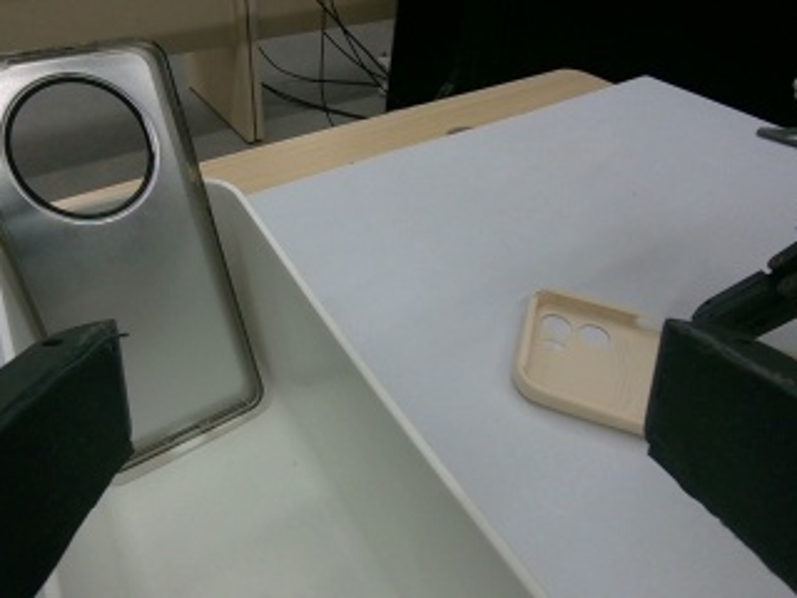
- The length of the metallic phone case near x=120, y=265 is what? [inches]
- 6.4 inches
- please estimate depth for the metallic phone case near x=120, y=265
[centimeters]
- 21.7 centimeters
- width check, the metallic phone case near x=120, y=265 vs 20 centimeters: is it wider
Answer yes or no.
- no
